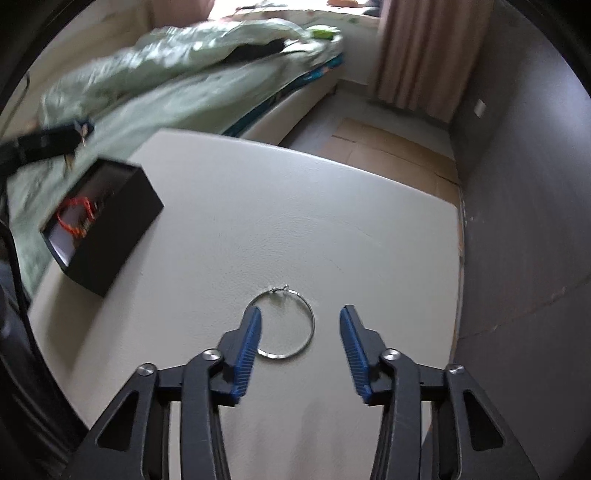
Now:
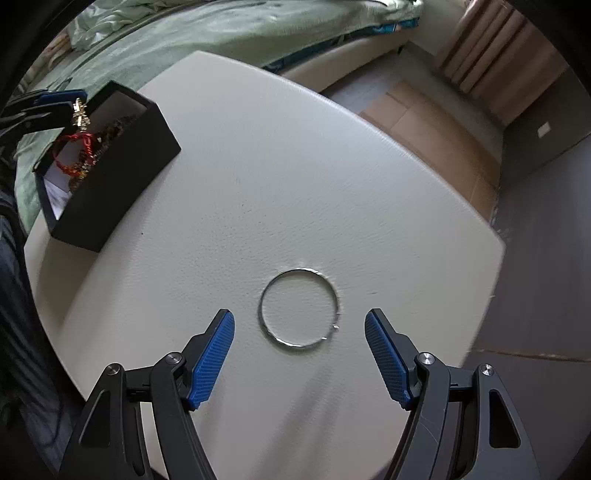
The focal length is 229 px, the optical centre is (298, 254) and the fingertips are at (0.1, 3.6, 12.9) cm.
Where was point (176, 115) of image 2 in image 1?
[154, 183]
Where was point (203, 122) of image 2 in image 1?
[178, 183]
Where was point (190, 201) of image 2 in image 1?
[178, 240]
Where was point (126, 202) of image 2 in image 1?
[124, 252]
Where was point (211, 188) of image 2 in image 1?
[193, 227]
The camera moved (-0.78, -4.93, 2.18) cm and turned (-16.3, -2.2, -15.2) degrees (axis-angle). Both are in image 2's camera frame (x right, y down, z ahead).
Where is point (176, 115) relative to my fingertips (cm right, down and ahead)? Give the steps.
Same point in image 1: (154, 183)
Lens distortion: too large to triangulate
Estimated depth ≈ 16.5 cm
Right of the camera ≈ -11.6 cm
Down from the camera ≈ -13.2 cm
Offset = (right, down, depth) − fingertips = (-11.6, -13.2, 16.5) − (0.1, 3.6, 12.9) = (-11.7, -16.8, 3.6) cm
Would closing now pinch that exact spot? no
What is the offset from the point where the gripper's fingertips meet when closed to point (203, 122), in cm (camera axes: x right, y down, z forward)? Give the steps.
Same point in image 1: (178, 183)
Lens distortion: too large to triangulate
Estimated depth ≈ 16.5 cm
Right of the camera ≈ -8.5 cm
Down from the camera ≈ -11.7 cm
Offset = (right, down, depth) − fingertips = (-8.5, -11.7, 16.5) − (0.1, 3.6, 12.9) = (-8.6, -15.3, 3.6) cm
Would closing now pinch that exact spot? no
